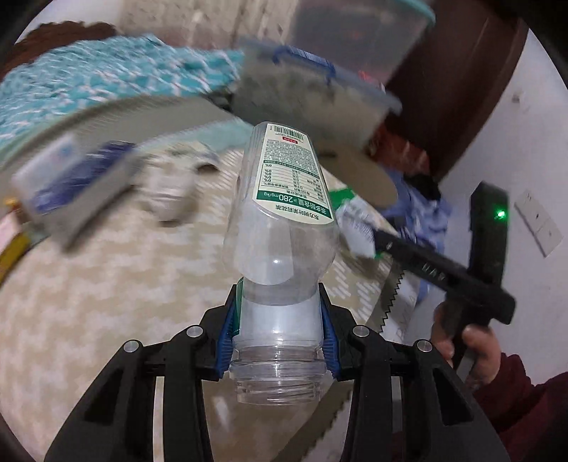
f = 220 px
* **the surface at 121,203 distance from lens:** 18.2 centimeters
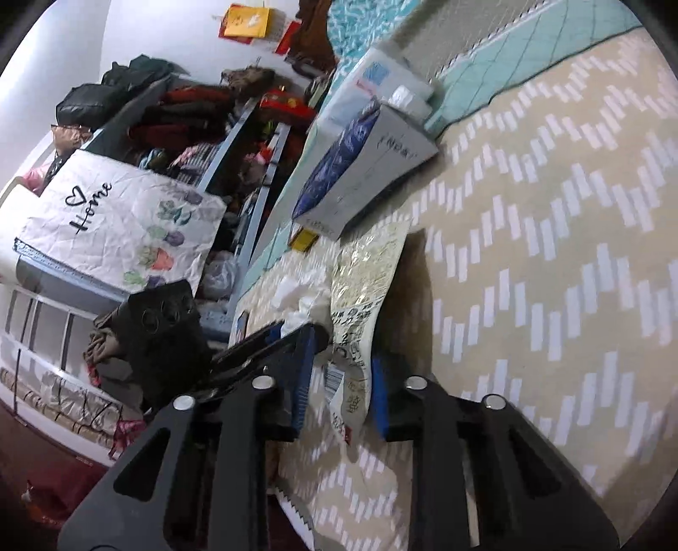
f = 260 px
* **the surface at 386,178 distance from lens:** 15.4 centimeters
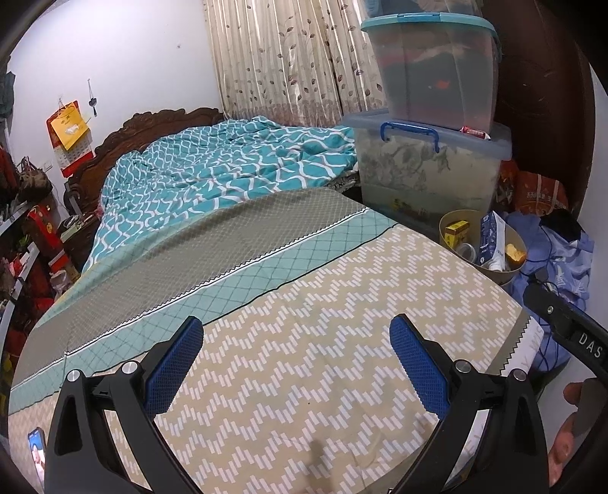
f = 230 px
* **the surface at 279,450 distance from lens:** 16.2 centimeters
